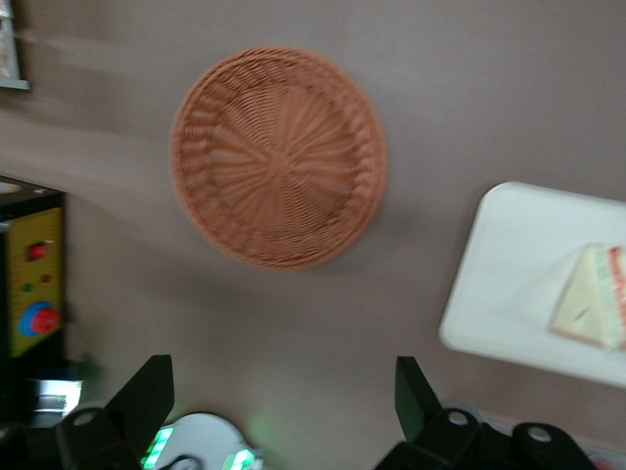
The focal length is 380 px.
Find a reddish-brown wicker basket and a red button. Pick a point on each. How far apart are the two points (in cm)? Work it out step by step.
Reddish-brown wicker basket: pixel (279, 157), depth ≈ 54.4 cm
Red button: pixel (45, 320), depth ≈ 63.2 cm
Offset in the image plane ≈ 47.4 cm
Depth offset = 63.2 − 54.4 = 8.8 cm
Straight-line distance = √(offset in the image plane² + depth offset²) = √(47.4² + 8.8²) = 48.2 cm
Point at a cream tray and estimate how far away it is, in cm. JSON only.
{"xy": [504, 284], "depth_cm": 56.1}
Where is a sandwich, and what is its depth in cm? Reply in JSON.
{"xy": [592, 308], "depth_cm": 55.4}
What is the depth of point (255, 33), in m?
0.508
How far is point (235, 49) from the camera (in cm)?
51.8
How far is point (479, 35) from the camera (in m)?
0.474
